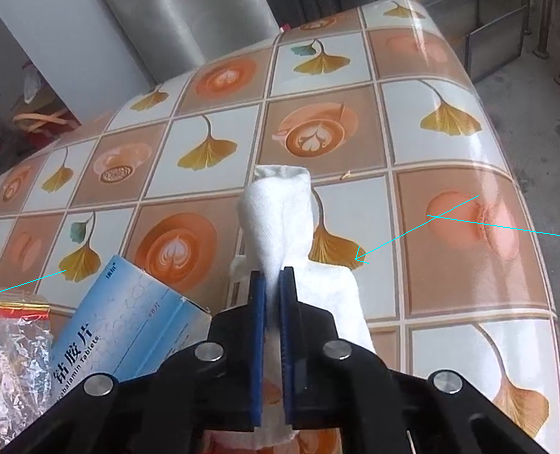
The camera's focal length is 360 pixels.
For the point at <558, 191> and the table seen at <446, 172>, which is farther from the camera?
point at <558, 191>
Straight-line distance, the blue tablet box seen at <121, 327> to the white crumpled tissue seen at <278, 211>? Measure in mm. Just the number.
120
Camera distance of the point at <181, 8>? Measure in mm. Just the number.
584
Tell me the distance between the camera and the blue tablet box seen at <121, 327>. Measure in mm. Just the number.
182
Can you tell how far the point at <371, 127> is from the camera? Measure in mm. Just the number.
250
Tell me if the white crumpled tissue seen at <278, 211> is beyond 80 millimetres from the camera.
Yes
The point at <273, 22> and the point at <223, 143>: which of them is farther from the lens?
point at <273, 22>
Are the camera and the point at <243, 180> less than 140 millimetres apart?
No
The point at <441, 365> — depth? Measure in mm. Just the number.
150
